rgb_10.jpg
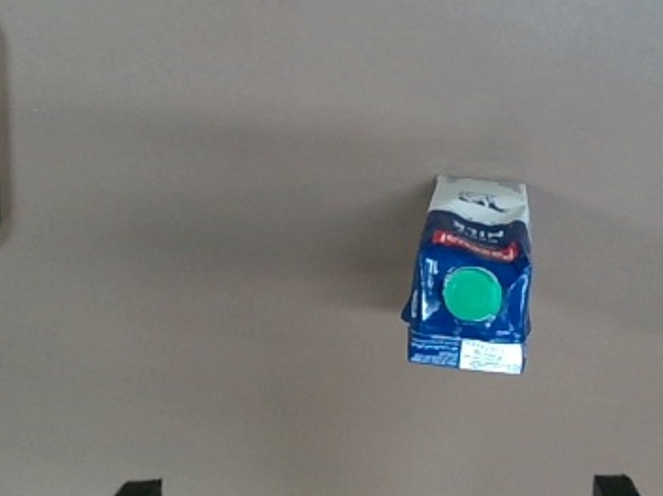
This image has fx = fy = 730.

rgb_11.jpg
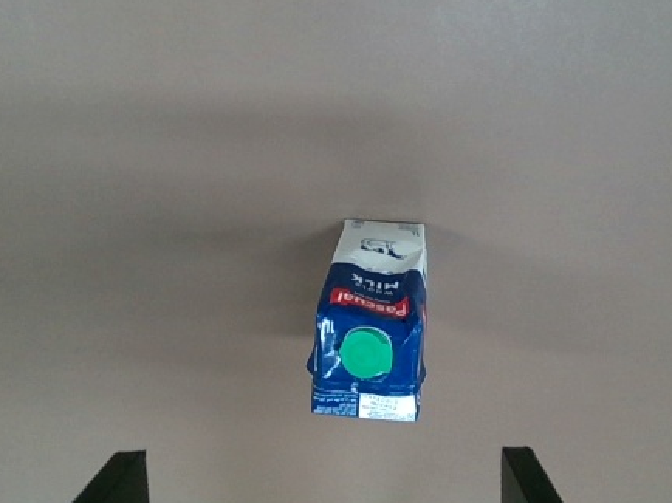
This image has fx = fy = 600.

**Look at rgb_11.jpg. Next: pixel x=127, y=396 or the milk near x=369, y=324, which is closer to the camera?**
The milk near x=369, y=324, I think.

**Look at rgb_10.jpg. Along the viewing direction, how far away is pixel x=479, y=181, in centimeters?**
The camera is 58.4 centimeters from pixel x=479, y=181.

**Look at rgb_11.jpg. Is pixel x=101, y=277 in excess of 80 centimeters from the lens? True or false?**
False

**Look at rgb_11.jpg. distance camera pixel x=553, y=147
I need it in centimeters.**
The depth is 52.3 centimeters.

